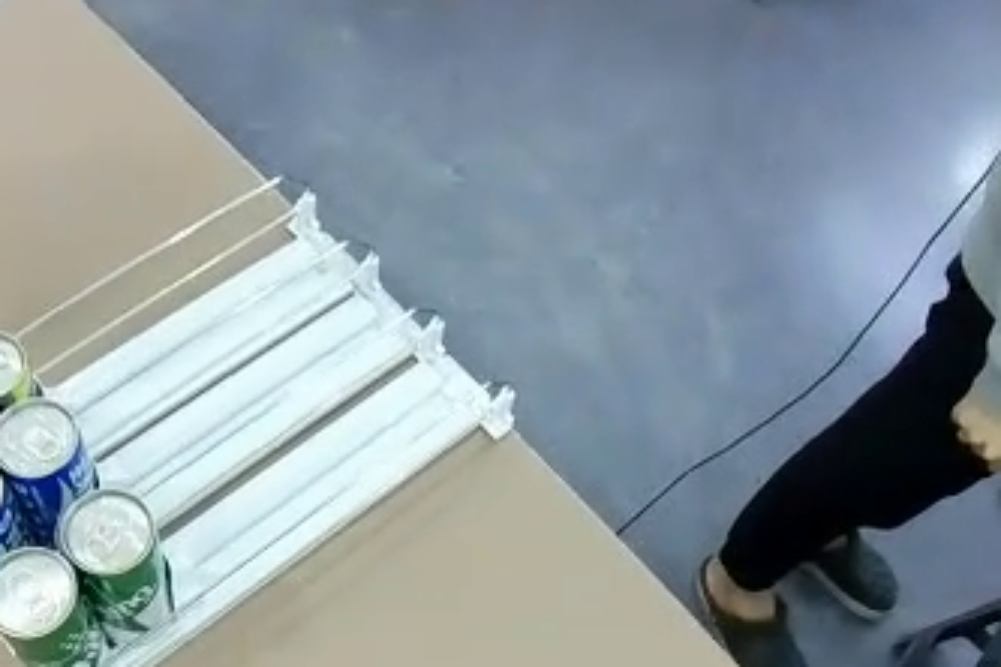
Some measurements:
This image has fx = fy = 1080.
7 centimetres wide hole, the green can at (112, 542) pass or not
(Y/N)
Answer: Y.
